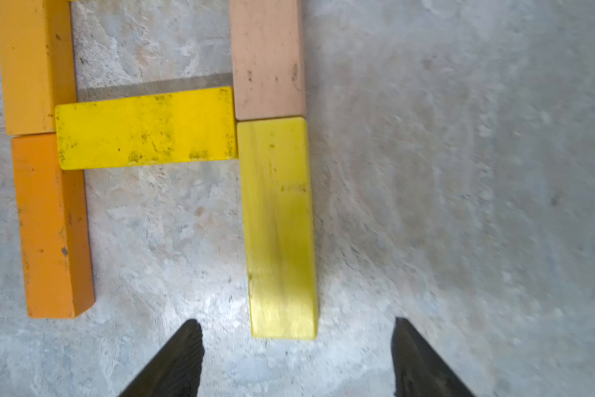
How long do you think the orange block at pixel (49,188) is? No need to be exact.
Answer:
Roughly 3 inches.
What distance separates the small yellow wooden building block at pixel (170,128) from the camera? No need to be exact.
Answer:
Roughly 5 inches.
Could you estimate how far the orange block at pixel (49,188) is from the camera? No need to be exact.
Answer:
Roughly 6 inches.
